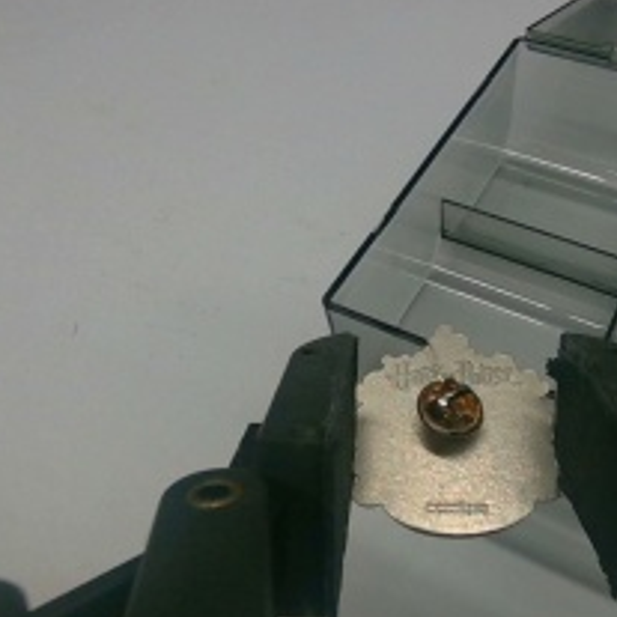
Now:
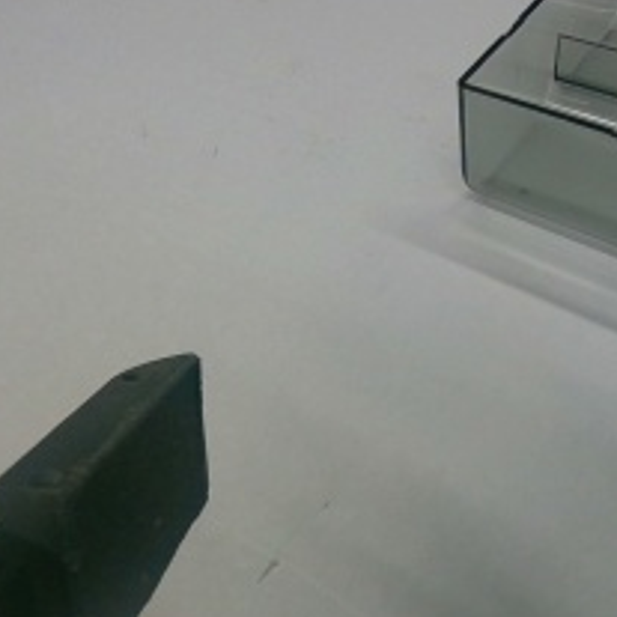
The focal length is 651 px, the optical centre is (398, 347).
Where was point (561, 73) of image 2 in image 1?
[449, 233]
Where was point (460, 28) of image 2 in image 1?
[344, 164]
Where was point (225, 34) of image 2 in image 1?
[86, 170]
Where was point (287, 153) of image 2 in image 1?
[152, 328]
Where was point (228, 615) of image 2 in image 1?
out of view
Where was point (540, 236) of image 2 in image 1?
hidden
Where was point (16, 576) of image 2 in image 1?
on the gripper
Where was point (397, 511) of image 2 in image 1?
out of view
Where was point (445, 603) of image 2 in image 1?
out of view
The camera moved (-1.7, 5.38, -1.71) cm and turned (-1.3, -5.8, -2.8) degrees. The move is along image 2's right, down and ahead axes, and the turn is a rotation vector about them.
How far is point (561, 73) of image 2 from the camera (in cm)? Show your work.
Match in image 1: (449, 233)
Lens distortion: small
Corrected for the turn = (449, 233) rotated by (1.3, 5.8, 2.8) degrees = (522, 220)
Shift in y = 220 − 73 = 147 px
Pixels from centre = 220 − 347 = -127 px
Depth = (focal length × move down − pixels from centre × move ahead) / shift = (651 × 5.38 − (-127) × (-1.71)) / 147 = (3502.38 − 217.17) / 147 = 3285.21 / 147 = 22.3 cm
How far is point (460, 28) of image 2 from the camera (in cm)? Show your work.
Match in image 1: (344, 164)
Lens distortion: small
Corrected for the turn = (344, 164) rotated by (1.3, 5.8, 2.8) degrees = (419, 148)
Shift in y = 148 − 28 = 120 px
Pixels from centre = 148 − 347 = -199 px
Depth = (focal length × move down − pixels from centre × move ahead) / shift = (651 × 5.38 − (-199) × (-1.71)) / 120 = (3502.38 − 340.29) / 120 = 3162.09 / 120 = 26.4 cm
